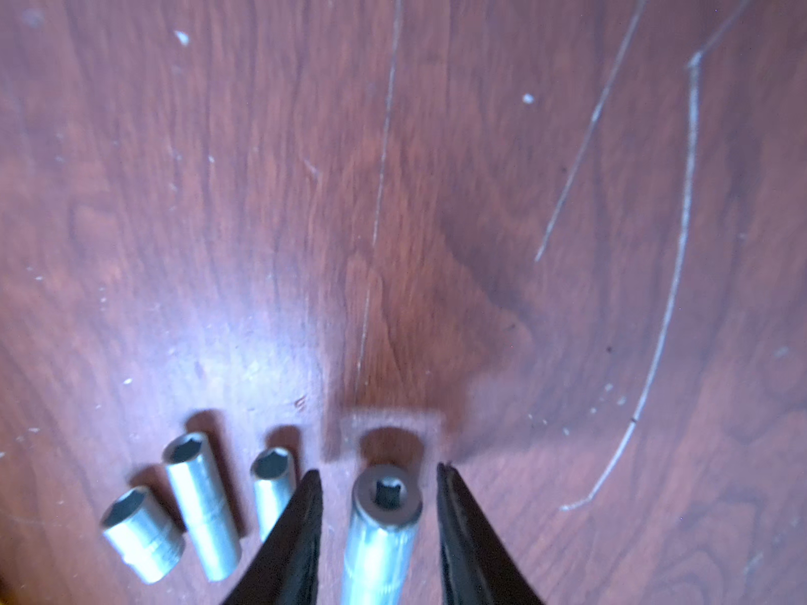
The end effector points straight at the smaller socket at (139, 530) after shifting 7.3 centimeters to the left and 1.4 centimeters down.
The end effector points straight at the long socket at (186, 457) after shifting 5.5 centimeters to the left and 1.0 centimeters up.
